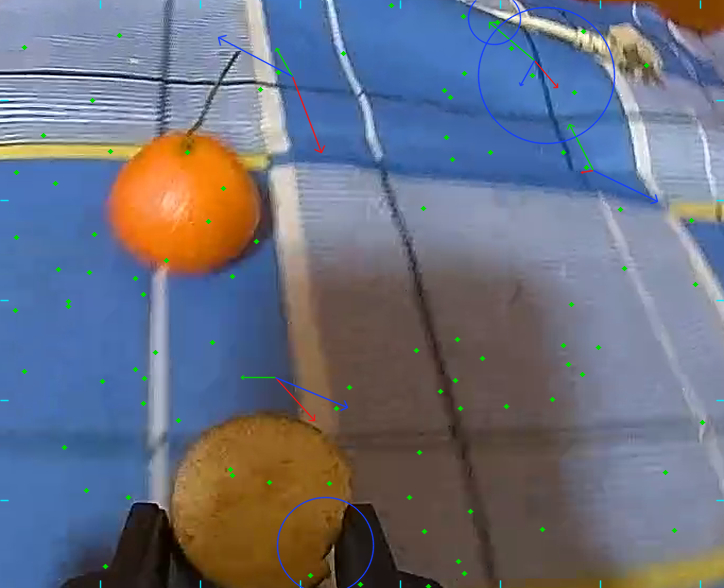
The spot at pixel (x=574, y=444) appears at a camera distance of 17.3 cm.
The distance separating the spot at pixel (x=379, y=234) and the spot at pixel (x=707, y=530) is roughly 13.7 cm.
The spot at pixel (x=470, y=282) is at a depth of 20.3 cm.
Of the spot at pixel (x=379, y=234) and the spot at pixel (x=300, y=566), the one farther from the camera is the spot at pixel (x=379, y=234).
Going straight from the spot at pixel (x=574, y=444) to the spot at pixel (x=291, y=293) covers 9.0 cm.
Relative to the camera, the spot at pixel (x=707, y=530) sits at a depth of 16.4 cm.
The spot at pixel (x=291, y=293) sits 18.2 cm from the camera.
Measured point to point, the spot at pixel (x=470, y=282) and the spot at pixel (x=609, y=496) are 7.8 cm apart.
